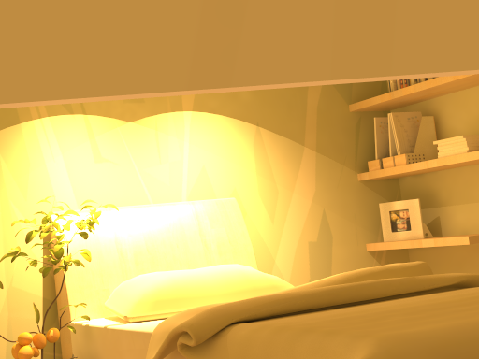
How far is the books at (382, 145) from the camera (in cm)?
469.0
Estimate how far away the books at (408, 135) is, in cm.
452.9
